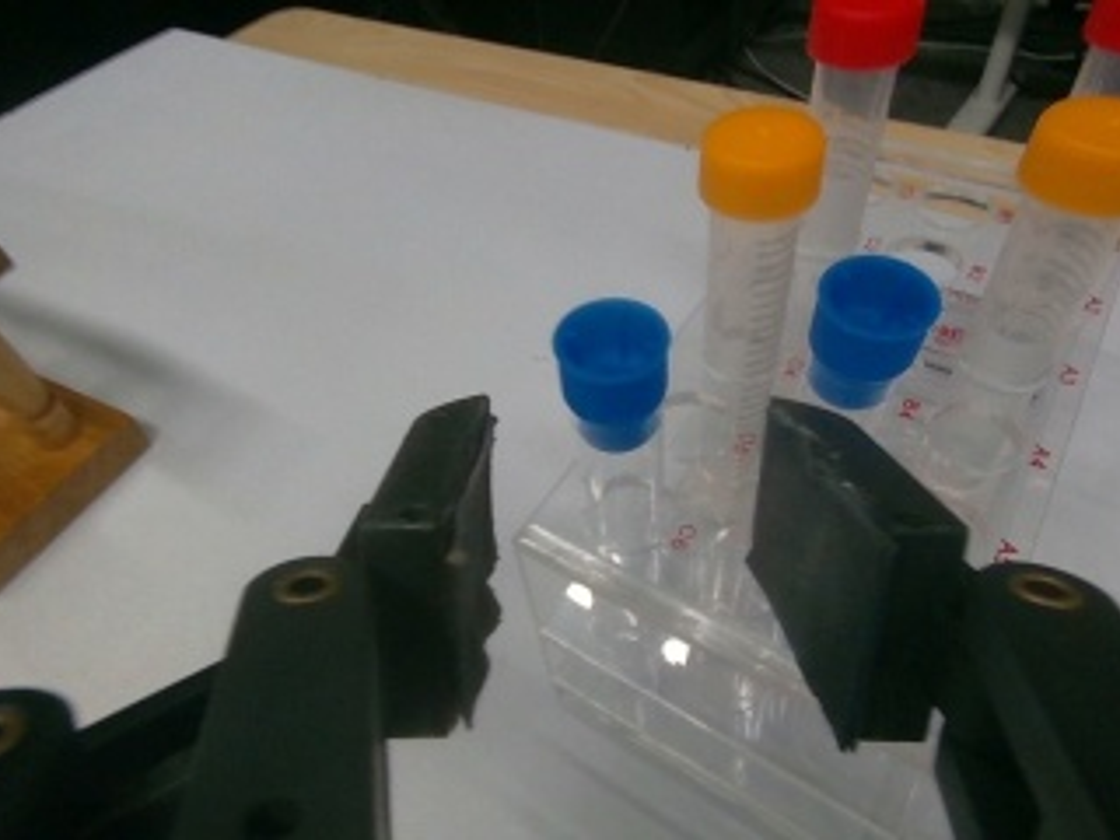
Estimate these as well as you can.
Prompt: If the wrist camera were rolled a full turn about its viewing axis before the shot, which side of the blue cap at (x=610, y=337) would the red cap at (x=869, y=40) appear on, left or right?
1) right 2) left
Response: 1

Prompt: Drawing a vertical divider line midway between the blue cap at (x=610, y=337) and the red cap at (x=869, y=40), which side of it is the red cap at (x=869, y=40) on, right or left?
1) right 2) left
Response: 1

